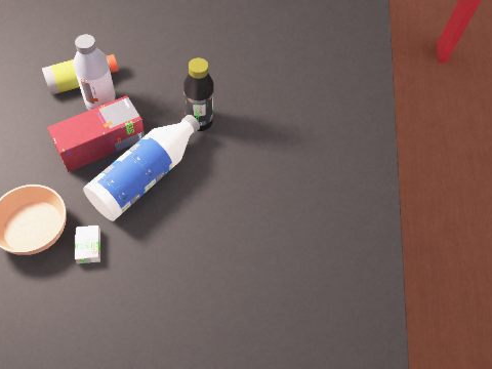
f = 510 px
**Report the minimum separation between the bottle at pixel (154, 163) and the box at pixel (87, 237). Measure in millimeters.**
20 mm.

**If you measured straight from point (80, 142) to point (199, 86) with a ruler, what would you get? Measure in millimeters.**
203 mm.

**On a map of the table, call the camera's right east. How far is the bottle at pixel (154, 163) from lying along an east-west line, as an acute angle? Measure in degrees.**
51°.

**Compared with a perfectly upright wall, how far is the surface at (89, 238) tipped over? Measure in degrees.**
90°.

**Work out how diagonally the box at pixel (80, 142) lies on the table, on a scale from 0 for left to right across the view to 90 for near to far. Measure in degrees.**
31°.

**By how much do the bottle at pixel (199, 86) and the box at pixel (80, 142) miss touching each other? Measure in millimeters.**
76 mm.

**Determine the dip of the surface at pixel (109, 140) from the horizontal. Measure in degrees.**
90°.

